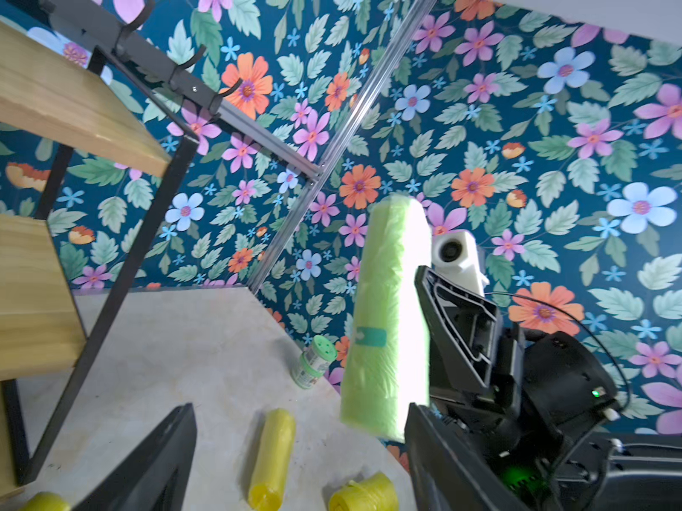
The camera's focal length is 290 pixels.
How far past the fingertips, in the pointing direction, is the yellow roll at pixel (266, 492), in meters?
The along-axis distance from the fingertips to the yellow roll at pixel (266, 492) works out to 0.155 meters.
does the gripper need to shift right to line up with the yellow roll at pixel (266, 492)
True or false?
False.
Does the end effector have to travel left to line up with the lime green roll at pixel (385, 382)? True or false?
False.
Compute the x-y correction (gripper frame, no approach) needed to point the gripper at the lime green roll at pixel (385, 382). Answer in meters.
To center the lime green roll at pixel (385, 382) on the tool axis, the gripper moves 0.040 meters right and 0.030 meters down.
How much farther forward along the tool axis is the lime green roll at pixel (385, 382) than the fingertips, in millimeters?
Depth-wise, along the approach, the lime green roll at pixel (385, 382) lies in front of the fingers by 40 millimeters.
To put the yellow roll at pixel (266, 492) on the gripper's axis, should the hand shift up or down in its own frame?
To aim directly at the yellow roll at pixel (266, 492), the end effector must shift, in its own frame, down.
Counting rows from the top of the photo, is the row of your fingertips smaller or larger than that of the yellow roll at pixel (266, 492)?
The row number is smaller for the fingertips.
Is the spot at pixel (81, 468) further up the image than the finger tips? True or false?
False.
